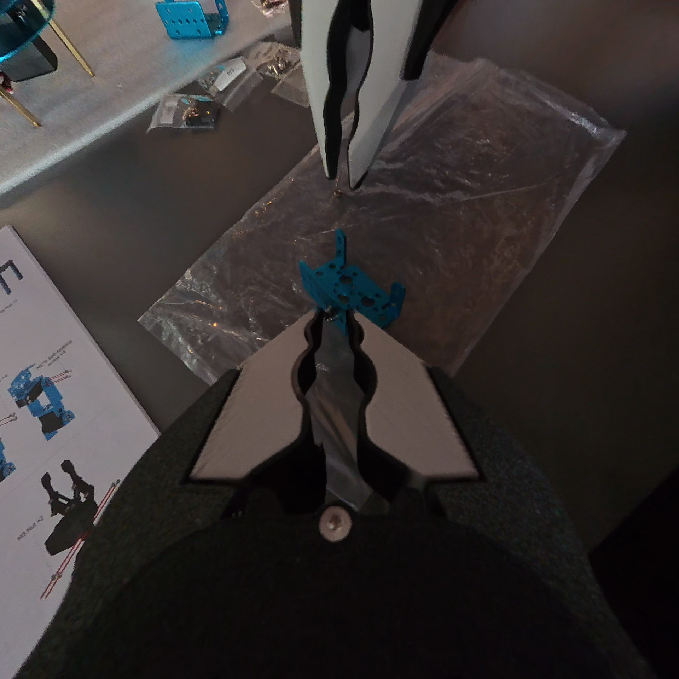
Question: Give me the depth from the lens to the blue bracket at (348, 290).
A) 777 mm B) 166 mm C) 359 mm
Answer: B

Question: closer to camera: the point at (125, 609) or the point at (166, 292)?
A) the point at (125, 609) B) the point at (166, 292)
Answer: A

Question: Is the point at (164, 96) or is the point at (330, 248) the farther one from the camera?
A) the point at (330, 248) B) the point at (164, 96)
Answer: B

